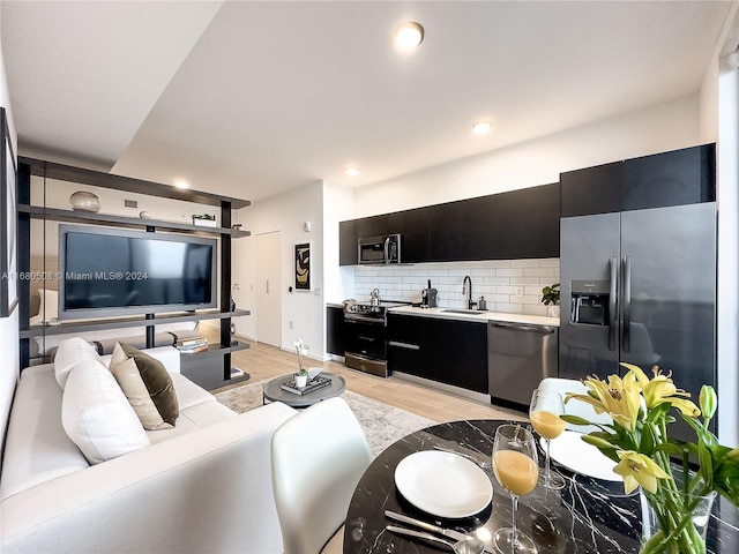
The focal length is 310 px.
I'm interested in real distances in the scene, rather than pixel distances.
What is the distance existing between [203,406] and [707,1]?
3.73 metres

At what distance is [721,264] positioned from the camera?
1960 millimetres

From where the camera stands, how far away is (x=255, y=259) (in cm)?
612

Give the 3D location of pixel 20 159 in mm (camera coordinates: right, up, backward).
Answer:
(-2716, 911, -2373)

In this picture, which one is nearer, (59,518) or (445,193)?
(59,518)

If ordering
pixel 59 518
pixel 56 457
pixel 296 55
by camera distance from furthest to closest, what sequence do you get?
1. pixel 296 55
2. pixel 56 457
3. pixel 59 518

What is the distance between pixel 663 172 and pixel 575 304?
42.7 inches

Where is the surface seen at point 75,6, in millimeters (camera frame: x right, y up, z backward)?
(-1219, 1124, -1267)

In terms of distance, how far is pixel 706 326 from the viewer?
197 centimetres

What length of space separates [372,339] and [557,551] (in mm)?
3348

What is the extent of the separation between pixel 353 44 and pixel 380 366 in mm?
3260

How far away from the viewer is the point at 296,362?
4.50 meters

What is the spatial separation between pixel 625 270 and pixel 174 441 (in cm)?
287

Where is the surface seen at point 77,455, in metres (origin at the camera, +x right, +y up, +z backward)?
(-1.05, -0.64, -1.10)

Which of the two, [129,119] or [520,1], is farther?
[129,119]

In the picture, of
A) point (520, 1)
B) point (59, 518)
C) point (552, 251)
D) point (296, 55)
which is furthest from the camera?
point (552, 251)

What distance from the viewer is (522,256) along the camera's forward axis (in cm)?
299

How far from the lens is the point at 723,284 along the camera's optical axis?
1957 millimetres

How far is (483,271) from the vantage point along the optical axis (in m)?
3.63

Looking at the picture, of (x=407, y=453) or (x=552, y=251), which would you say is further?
(x=552, y=251)

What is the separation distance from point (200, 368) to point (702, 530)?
3.73 meters

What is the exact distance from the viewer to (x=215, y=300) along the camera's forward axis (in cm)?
349

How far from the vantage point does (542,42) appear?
6.07 ft
